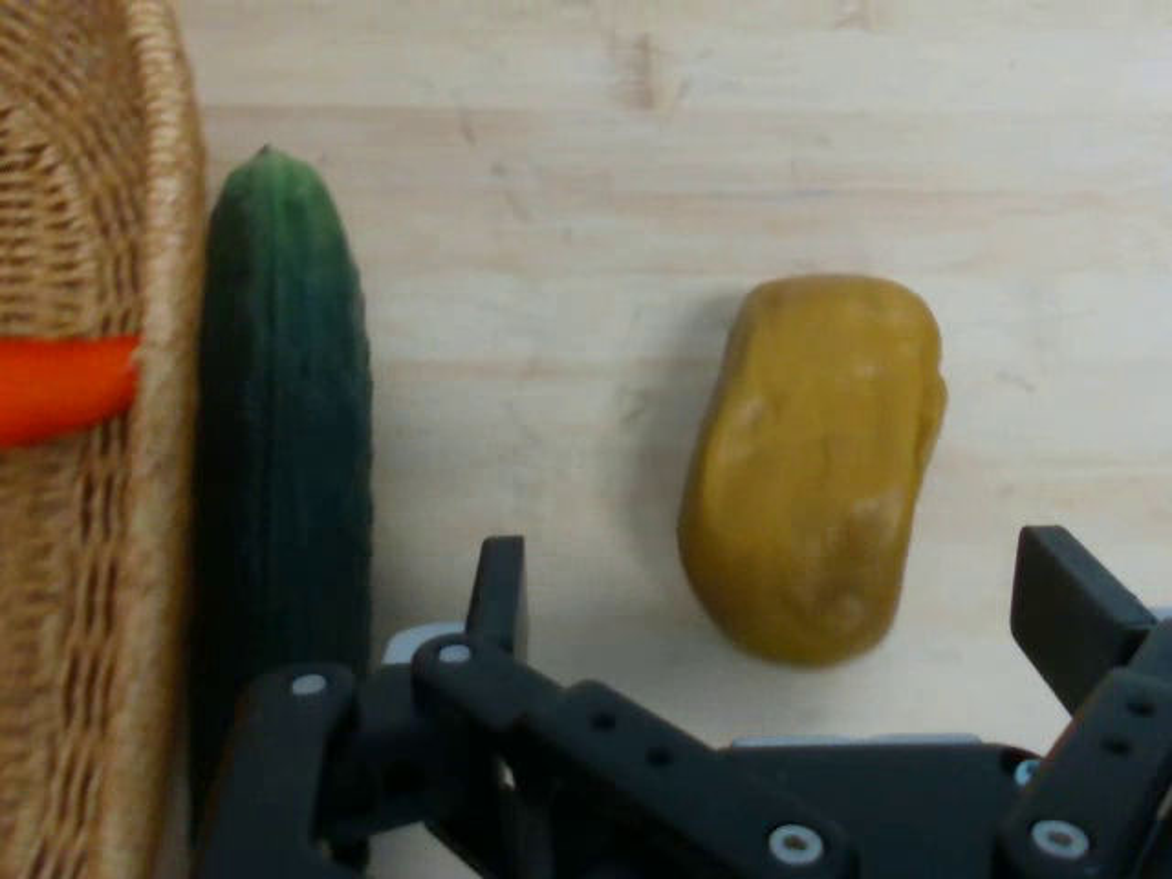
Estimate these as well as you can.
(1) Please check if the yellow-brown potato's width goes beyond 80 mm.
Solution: no
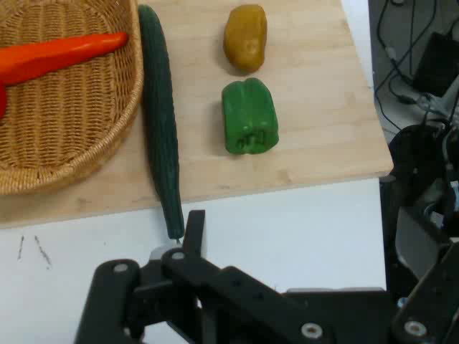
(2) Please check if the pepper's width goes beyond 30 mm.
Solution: yes
